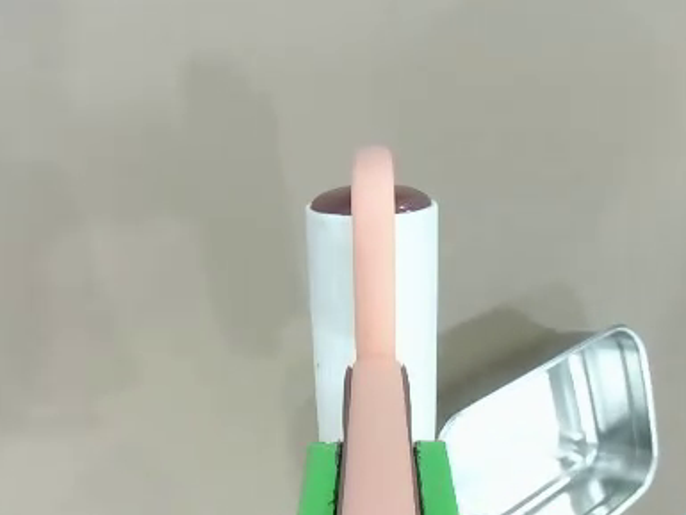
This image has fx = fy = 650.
From where the picture was taken, the taupe tabletop @ [70, 227] is about 0.29 meters away.
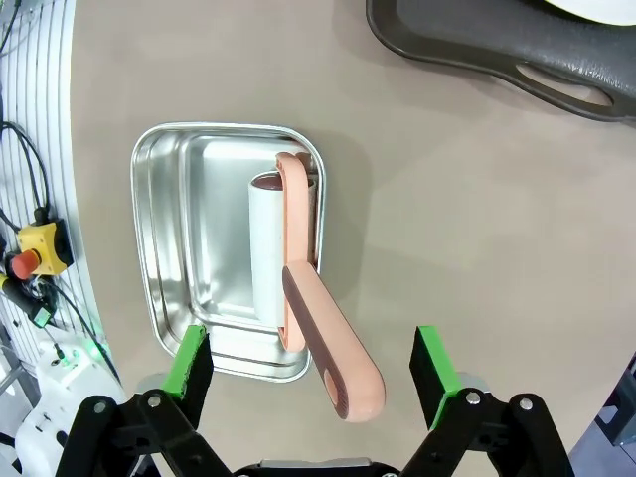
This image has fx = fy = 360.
From where the picture was taken, the point at [86, 286] is about 0.52 meters away.
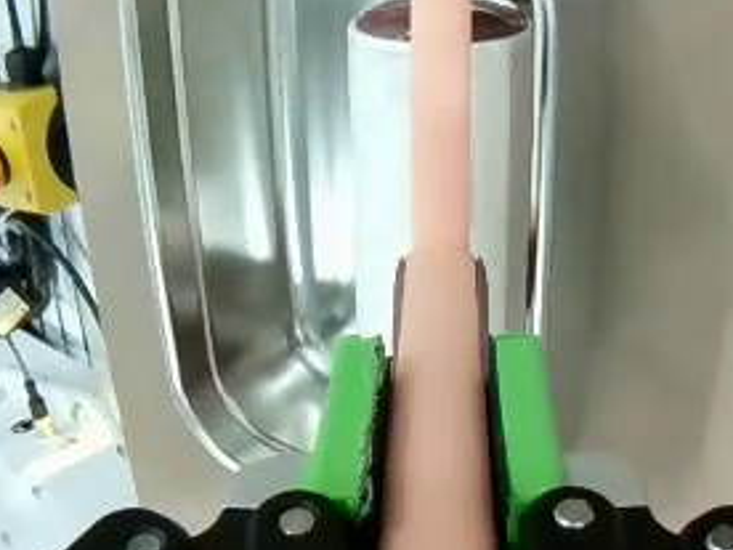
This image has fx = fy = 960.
From where the picture was taken, the point at [325, 482] is about 0.12 meters away.
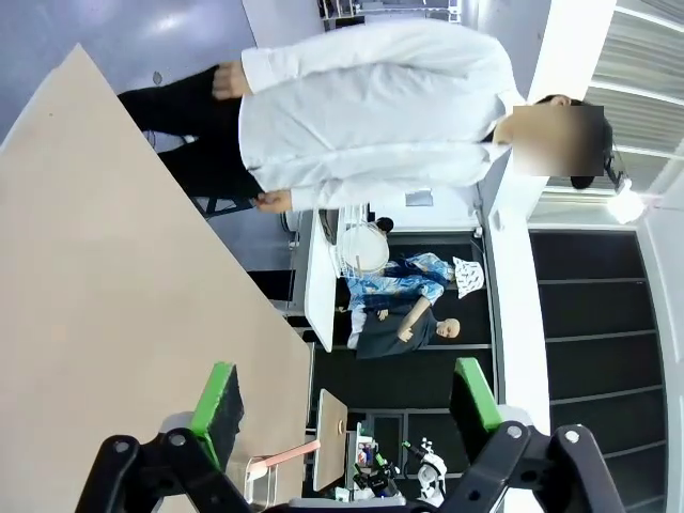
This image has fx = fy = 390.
From where the picture was taken, the table @ [97, 268] is about 0.34 meters away.
